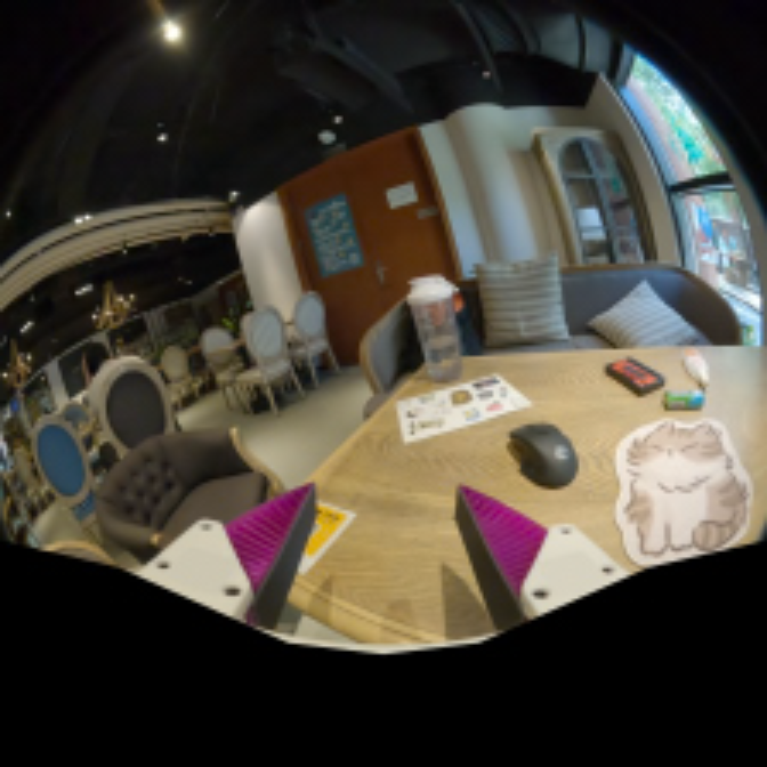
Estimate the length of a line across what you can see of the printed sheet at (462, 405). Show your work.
True size ≈ 22.0 cm
Endpoints: (398, 424), (514, 391)
Size in the image = sqrt((514 - 398)^2 + (424 - 391)^2) = 121 px
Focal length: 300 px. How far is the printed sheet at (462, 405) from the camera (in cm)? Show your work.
Depth = focal length * true size / size in the image = 300 * 22.0 / 121 = 54.5 cm
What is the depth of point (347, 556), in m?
0.278
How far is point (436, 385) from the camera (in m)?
0.631
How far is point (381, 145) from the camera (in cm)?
238.1
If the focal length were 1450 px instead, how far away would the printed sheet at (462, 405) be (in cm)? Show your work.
Depth = focal length * true size / size in the image = 1450 * 22.0 / 121 = 263.6 cm
